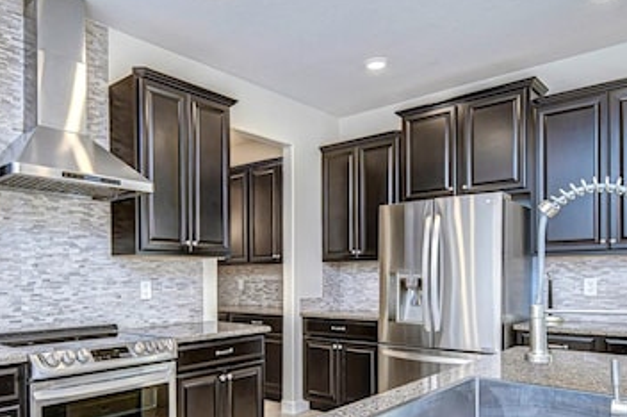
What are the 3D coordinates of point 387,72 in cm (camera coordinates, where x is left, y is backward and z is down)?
(-56, -428, -105)

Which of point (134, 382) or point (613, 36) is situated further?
point (613, 36)

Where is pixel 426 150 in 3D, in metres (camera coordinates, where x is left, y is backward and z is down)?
(-0.88, -4.31, -0.44)

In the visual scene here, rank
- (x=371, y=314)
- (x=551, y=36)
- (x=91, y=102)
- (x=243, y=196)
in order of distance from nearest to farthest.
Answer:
(x=91, y=102) → (x=551, y=36) → (x=371, y=314) → (x=243, y=196)

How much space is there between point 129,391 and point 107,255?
1.02 metres

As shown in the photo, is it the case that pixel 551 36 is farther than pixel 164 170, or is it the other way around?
pixel 551 36

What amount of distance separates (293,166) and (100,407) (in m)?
2.97

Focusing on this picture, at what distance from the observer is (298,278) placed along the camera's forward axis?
4.80 meters

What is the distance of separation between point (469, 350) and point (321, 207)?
83.4 inches

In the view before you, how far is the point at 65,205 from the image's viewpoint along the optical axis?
9.62 ft

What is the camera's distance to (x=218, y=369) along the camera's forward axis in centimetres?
296

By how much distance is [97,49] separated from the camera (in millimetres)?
3224

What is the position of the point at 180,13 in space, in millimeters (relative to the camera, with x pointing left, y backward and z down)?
(812, -3177, -1162)

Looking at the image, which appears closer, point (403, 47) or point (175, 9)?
point (175, 9)

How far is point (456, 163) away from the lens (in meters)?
4.13

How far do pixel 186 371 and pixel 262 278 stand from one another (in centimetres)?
277

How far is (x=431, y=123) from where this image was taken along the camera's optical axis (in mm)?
4311

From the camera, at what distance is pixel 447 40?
3.73 m

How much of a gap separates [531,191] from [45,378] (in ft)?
10.8

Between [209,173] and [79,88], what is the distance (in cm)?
95

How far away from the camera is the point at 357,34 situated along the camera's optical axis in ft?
11.8

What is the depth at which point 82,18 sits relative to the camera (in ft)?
9.59

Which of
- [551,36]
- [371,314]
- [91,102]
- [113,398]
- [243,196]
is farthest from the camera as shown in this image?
[243,196]
